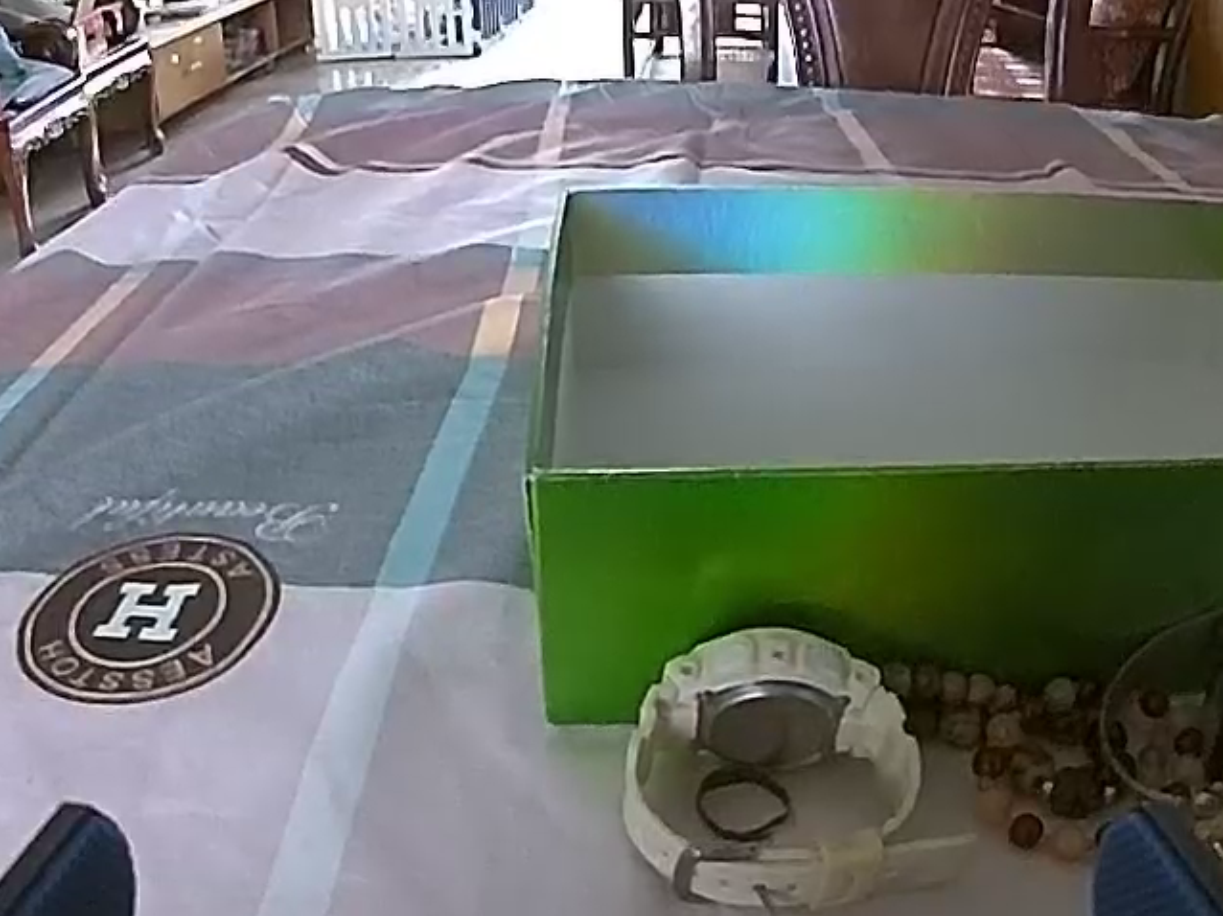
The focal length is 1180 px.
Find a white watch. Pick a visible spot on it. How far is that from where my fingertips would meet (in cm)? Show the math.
Where the fingertips would meet: at (608, 783), depth ≈ 13.1 cm
White watch: at (761, 700), depth ≈ 25.5 cm
Ahead = object depth − fingertip depth = 25.5 − 13.1 = 12.4 cm
Right of the fingertips ≈ 3.4 cm
Down from the fingertips ≈ 1.5 cm
Straight-line distance = √(ahead² + right² + down²) = √(12.4² + 3.4² + 1.5²) = 12.9 cm
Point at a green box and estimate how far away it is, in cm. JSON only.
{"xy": [729, 432], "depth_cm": 40.9}
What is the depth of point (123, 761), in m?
0.279
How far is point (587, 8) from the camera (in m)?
5.137
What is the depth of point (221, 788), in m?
0.272
